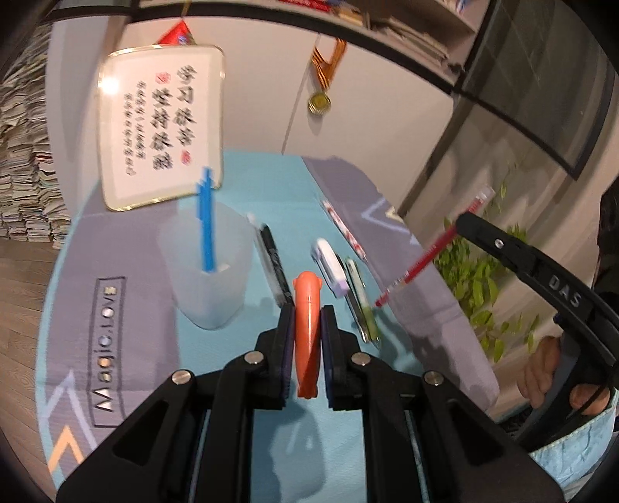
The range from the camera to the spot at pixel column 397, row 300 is 31 cm.
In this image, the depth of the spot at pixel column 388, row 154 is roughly 74 cm.
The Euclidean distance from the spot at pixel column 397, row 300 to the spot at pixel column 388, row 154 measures 61 cm.
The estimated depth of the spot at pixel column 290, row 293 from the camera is 26 cm.
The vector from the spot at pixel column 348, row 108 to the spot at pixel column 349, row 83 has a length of 8 cm.
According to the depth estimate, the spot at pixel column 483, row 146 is 62 cm from the camera.
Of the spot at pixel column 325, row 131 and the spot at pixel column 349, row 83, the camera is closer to the spot at pixel column 349, row 83.
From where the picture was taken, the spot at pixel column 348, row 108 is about 59 cm away.
